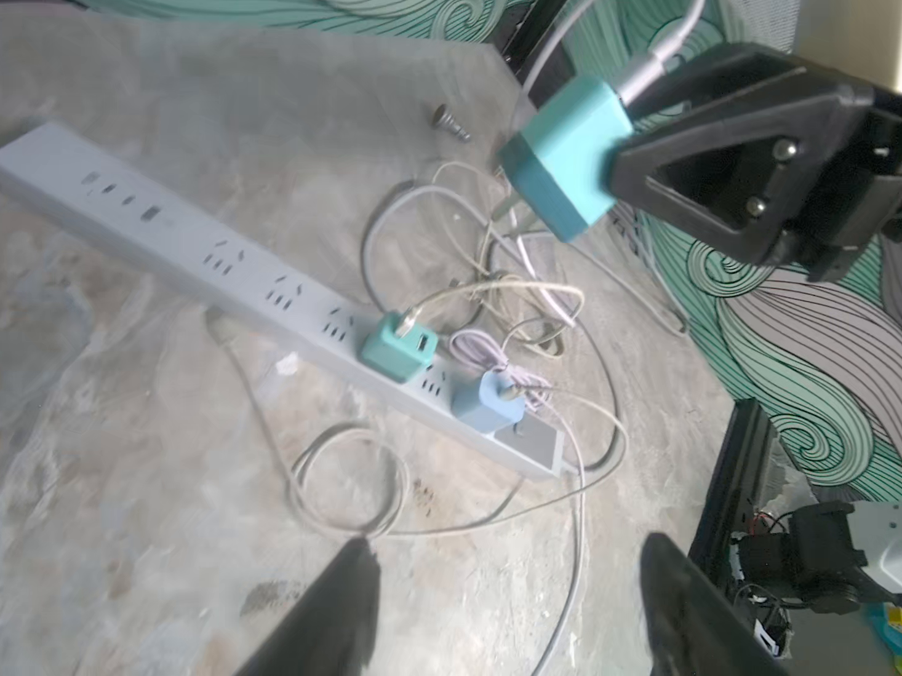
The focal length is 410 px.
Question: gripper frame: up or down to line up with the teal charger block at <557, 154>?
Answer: Up

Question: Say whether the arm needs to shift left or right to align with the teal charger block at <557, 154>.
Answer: Right

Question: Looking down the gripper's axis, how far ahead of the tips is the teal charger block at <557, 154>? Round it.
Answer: 0.09 m

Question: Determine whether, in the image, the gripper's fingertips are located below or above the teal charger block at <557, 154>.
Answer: Below

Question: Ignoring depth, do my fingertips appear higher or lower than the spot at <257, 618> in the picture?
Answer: Higher

